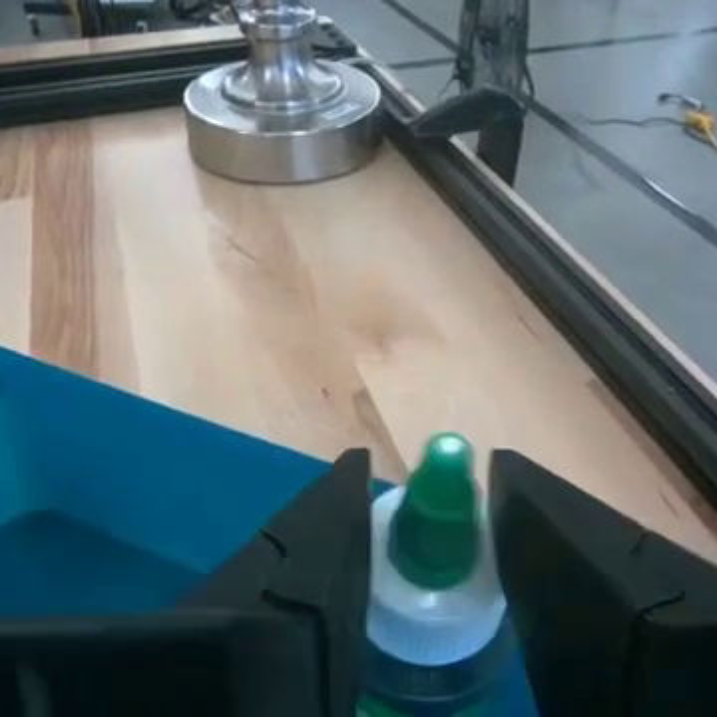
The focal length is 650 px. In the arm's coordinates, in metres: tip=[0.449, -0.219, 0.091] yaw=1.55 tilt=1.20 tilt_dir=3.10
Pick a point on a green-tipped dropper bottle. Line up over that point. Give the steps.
Green-tipped dropper bottle: at (427, 558)
Spot straight below the gripper: (382, 707)
Offset right in the picture ~ -0.003 m
Offset up in the picture ~ -0.020 m (measured parallel to the ground, though from here the point appears above the landing spot)
Picture right, in the arm's axes = (cos(yaw), sin(yaw)) = (cos(1.55), sin(1.55)) = (0.021, 1.000)
Picture up, in the arm's axes = (-sin(yaw), cos(yaw)) = (-1.000, 0.021)
Move = offset right * picture right + offset up * picture up = -0.003 * (0.021, 1.000) + (-0.020) * (-1.000, 0.021) = (0.020, -0.003) m
Goal = tip + move = (0.449, -0.219) + (0.020, -0.003) = (0.469, -0.222) m
Distance to move = sqrt(0.020**2 + (-0.003)**2) = 0.02022 m
Lined up before the move (within 0.02 m)? 0.02022 >= 0.02, so no
